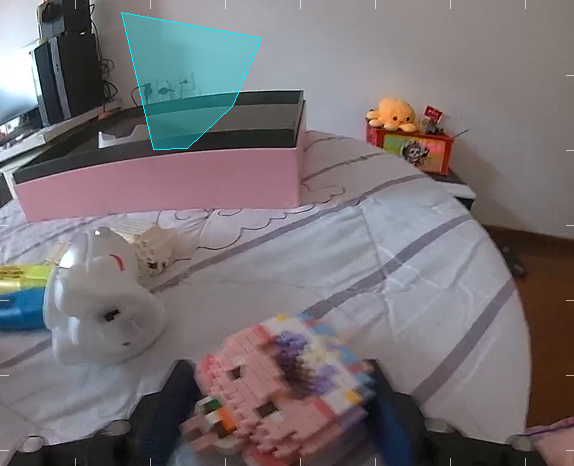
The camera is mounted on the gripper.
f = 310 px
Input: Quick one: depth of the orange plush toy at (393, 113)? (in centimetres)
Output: 106.4 cm
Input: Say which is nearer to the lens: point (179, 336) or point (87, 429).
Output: point (87, 429)
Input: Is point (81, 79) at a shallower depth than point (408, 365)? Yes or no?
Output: no
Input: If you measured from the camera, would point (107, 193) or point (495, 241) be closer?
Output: point (107, 193)
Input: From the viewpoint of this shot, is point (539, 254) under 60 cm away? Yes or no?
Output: no
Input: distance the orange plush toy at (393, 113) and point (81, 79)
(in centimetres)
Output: 122.7 cm
